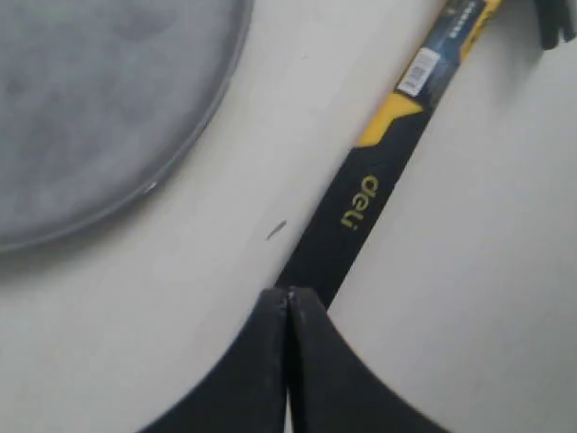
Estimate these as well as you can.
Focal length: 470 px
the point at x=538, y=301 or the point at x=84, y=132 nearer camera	the point at x=84, y=132
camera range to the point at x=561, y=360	10.6 inches
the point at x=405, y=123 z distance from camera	9.0 inches
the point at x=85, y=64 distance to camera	9.0 inches
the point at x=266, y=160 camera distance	9.6 inches
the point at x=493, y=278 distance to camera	10.3 inches
